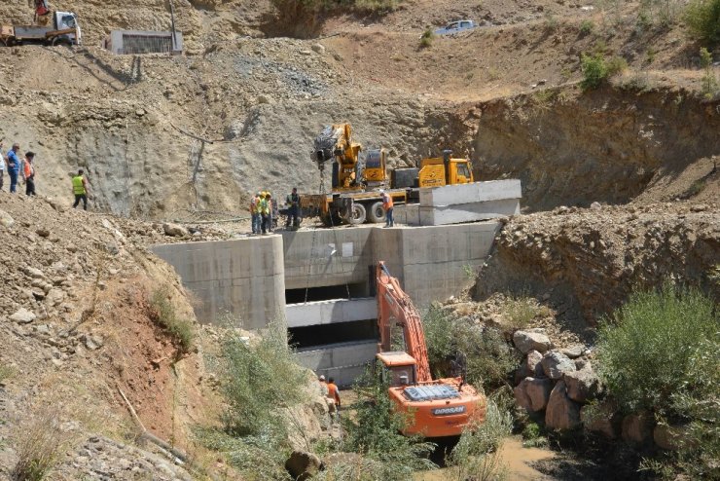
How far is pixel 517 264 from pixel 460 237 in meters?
1.90

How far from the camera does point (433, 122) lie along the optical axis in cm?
3462

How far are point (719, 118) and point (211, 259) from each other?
17483 millimetres

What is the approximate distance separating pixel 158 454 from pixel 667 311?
34.1ft

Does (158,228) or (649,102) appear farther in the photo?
(649,102)

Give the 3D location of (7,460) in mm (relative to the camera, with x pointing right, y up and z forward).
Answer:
(-3306, -2057, 7582)

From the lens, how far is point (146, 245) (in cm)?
2031

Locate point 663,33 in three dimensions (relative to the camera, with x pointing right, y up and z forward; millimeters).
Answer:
(12787, 8723, 34125)

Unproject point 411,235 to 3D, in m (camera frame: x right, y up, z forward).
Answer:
(1.52, 0.16, 24.00)

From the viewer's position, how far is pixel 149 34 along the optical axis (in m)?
39.6

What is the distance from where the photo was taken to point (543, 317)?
862 inches

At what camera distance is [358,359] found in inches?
942

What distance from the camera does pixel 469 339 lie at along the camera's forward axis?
20.8 m

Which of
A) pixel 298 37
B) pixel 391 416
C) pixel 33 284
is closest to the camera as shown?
pixel 33 284

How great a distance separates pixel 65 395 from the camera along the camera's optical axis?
1005cm

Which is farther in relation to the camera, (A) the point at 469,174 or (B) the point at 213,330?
(A) the point at 469,174

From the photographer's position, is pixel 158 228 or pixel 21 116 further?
pixel 21 116

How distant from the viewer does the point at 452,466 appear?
14.7 meters

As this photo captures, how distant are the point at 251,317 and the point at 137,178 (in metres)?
10.8

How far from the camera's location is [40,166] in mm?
28906

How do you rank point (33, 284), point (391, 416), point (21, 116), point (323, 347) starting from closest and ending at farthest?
1. point (33, 284)
2. point (391, 416)
3. point (323, 347)
4. point (21, 116)

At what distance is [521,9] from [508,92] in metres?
12.3

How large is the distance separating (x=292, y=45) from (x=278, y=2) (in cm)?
883
